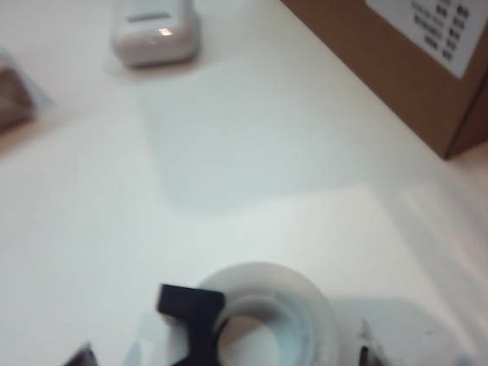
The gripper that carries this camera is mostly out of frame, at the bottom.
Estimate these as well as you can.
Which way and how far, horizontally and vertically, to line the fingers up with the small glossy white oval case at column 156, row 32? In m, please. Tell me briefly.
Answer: 0.045m to the left and 0.061m up.
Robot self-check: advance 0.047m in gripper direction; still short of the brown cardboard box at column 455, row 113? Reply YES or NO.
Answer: YES
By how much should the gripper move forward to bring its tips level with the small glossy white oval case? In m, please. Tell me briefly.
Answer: 0.144m more.
